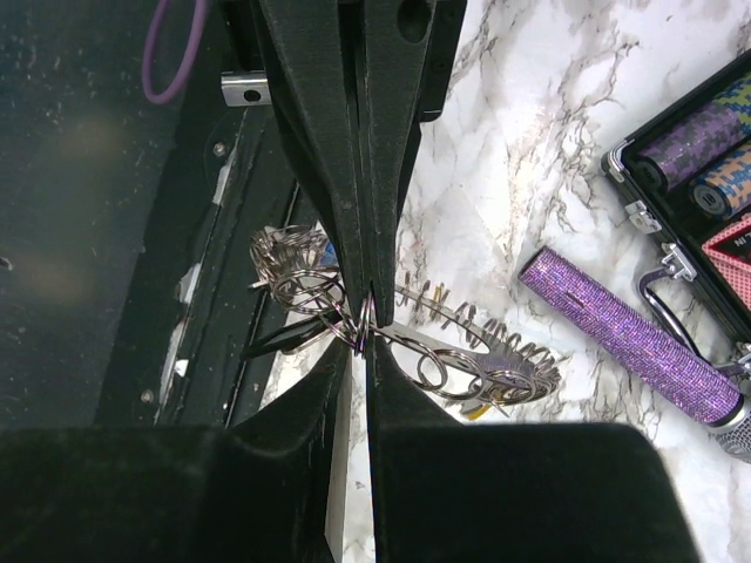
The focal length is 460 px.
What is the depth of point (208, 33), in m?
0.426
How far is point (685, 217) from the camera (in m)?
0.375
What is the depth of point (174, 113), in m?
0.430
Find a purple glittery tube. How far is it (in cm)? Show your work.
Pixel: (642, 346)
Edge pixels: (528, 262), (729, 412)
Size in pixels = √((729 − 528)² + (412 − 262)²) = 251 px
Physical size ≈ 18.5 cm
Distance from the camera = focal length × physical size / size in pixels = 460 × 18.5 / 251 = 33.9 cm
